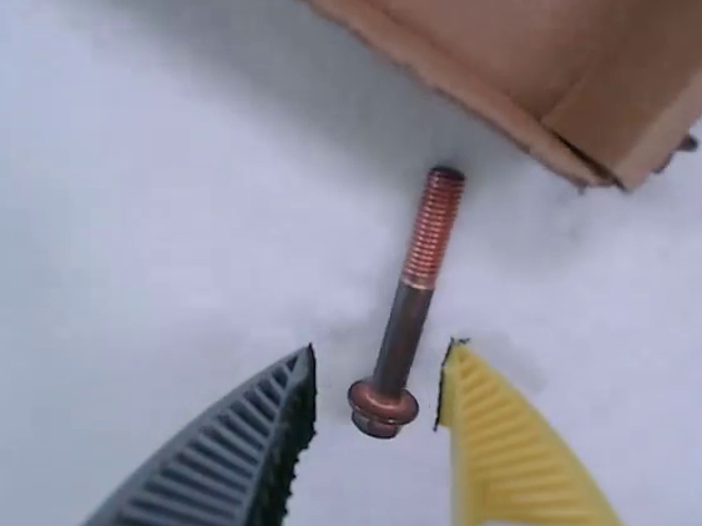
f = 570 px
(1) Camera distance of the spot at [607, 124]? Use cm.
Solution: 11.4 centimetres
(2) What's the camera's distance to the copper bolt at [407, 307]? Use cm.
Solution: 14.8 centimetres
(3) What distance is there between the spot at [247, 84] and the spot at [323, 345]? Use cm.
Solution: 7.3 centimetres
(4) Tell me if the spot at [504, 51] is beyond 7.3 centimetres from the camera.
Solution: yes
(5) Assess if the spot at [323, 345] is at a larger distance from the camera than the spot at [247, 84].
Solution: yes
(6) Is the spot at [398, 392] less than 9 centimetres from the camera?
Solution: no
